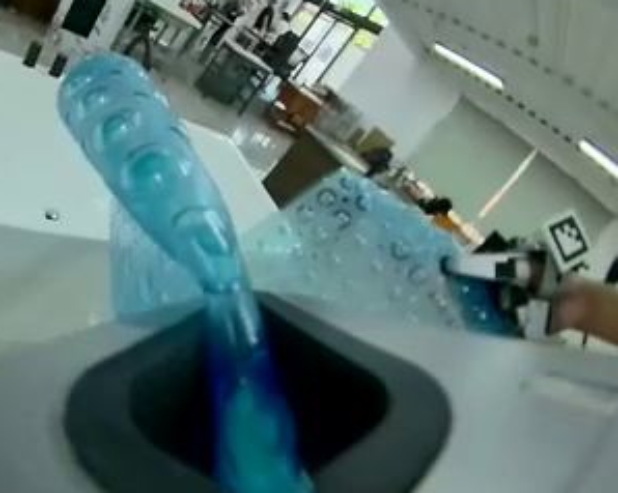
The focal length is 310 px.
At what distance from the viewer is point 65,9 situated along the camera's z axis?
158.1 cm

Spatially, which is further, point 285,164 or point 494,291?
point 285,164

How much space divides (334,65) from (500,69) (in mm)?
3158

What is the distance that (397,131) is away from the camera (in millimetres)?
6259

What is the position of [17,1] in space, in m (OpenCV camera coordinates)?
(-2.684, -2.115, 1.472)

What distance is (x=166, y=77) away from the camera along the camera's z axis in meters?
3.08

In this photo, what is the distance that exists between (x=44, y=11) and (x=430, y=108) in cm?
660.0

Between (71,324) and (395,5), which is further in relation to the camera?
(395,5)

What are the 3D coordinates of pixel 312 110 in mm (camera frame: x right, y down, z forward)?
(112, -2175, 4797)

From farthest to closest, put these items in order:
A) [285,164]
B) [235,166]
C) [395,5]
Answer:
[395,5] → [285,164] → [235,166]

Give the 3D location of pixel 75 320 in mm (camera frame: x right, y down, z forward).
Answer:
(-695, 277, 838)

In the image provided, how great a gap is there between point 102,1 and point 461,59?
15.409 feet

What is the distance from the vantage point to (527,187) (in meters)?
5.54

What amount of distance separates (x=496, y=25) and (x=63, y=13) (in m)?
4.77

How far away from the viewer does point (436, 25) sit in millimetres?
4143

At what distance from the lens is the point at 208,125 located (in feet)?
9.91

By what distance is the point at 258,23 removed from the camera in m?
4.31

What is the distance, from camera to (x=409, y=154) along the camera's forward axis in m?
6.33

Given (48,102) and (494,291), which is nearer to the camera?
(494,291)

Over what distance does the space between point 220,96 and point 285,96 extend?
1150mm

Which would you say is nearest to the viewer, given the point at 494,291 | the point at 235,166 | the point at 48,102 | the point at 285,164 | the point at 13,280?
the point at 494,291

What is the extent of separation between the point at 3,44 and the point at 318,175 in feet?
8.58

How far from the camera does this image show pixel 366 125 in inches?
253.88
